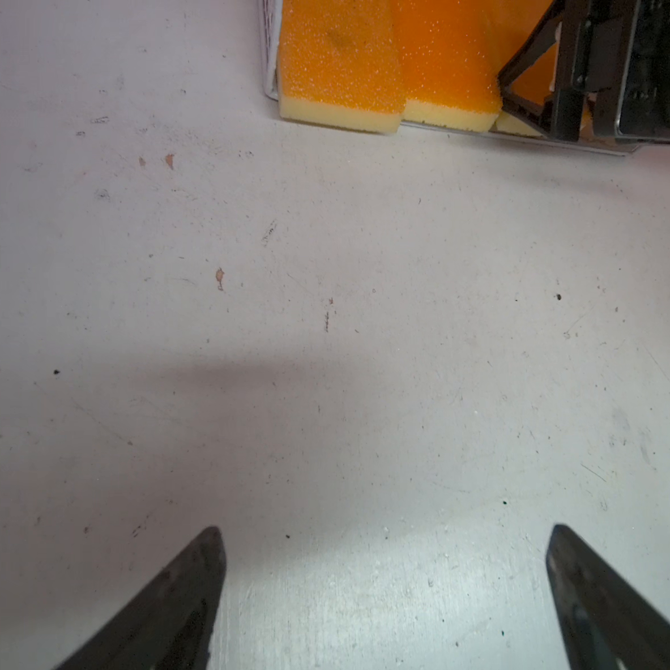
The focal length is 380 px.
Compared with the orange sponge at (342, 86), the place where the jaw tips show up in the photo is lower.
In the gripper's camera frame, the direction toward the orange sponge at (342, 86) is up.
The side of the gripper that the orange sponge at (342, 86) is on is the left.
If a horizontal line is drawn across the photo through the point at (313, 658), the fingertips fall above it.
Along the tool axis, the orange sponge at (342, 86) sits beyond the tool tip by 17.9 centimeters.
